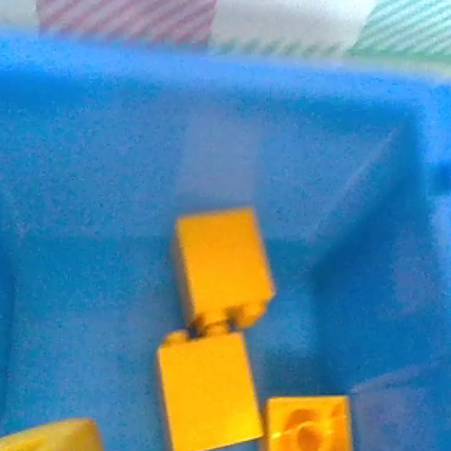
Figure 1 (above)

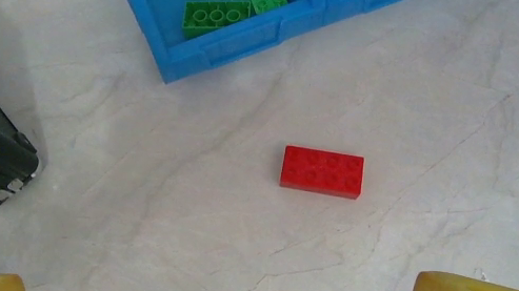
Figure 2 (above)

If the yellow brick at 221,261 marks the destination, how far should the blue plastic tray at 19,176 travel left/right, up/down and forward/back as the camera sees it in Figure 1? 6.5 centimetres right, 3.0 centimetres down, 3.0 centimetres forward
